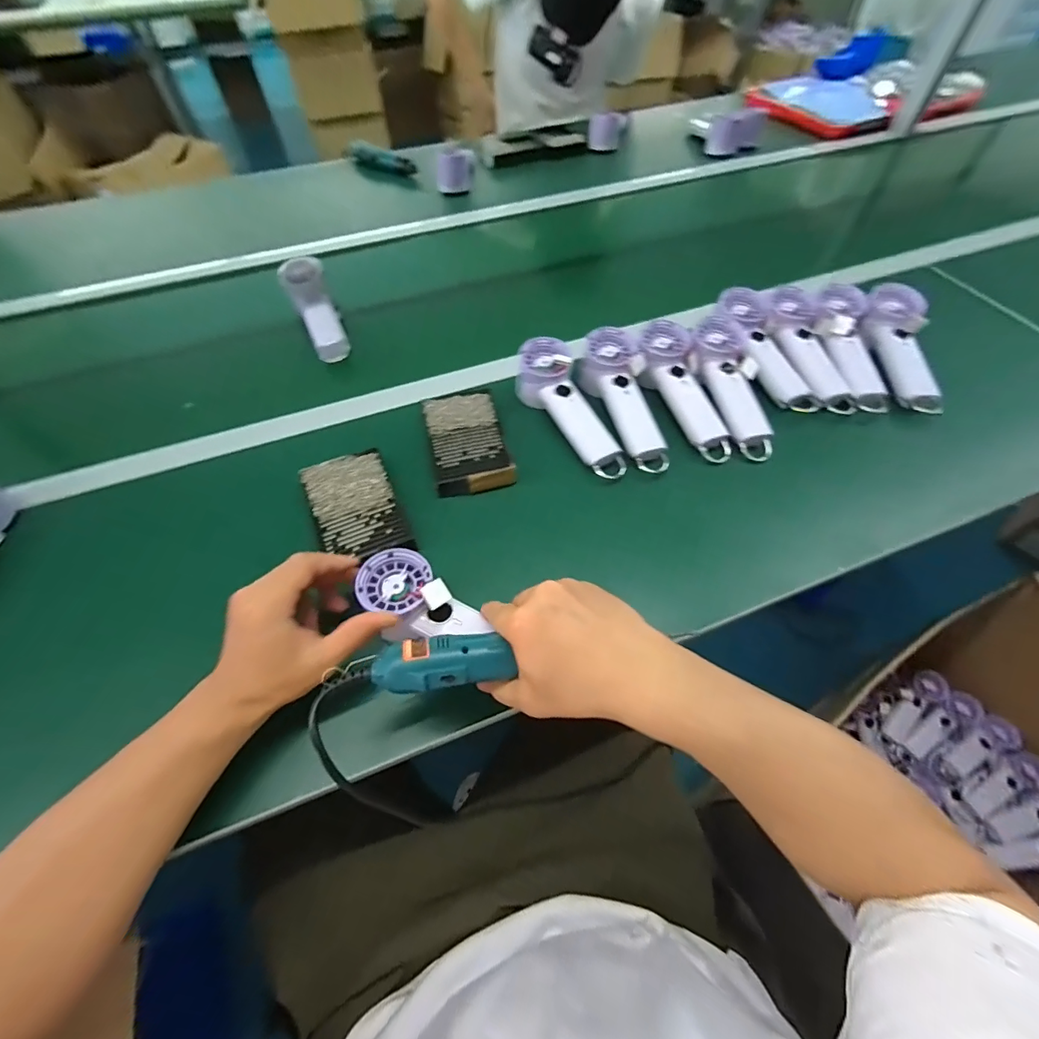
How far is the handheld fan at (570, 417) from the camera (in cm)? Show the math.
Opposite edges: (535, 337), (610, 481)
Actual size ≈ 19.2 cm
Size in pixels = √((610 − 535)² + (481 − 337)²) = 162 px
Focal length ≈ 460 px
Depth = focal length × actual size ÷ size in pixels = 460 × 19.2 ÷ 162 = 54.5 cm
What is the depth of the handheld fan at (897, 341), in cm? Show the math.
Opposite edges: (890, 282), (910, 410)
Actual size ≈ 16.7 cm
Size in pixels = √((910 − 890)² + (410 − 282)²) = 130 px
Depth = focal length × actual size ÷ size in pixels = 460 × 16.7 ÷ 130 = 59.1 cm
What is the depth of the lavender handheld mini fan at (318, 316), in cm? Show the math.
Opposite edges: (295, 257), (333, 363)
Actual size ≈ 16.5 cm
Size in pixels = √((333 − 295)² + (363 − 257)²) = 113 px
Depth = focal length × actual size ÷ size in pixels = 460 × 16.5 ÷ 113 = 67.2 cm
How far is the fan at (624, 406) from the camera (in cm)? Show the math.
Opposite edges: (602, 327), (645, 473)
Actual size ≈ 18.3 cm
Size in pixels = √((645 − 602)² + (473 − 327)²) = 152 px
Depth = focal length × actual size ÷ size in pixels = 460 × 18.3 ÷ 152 = 55.4 cm
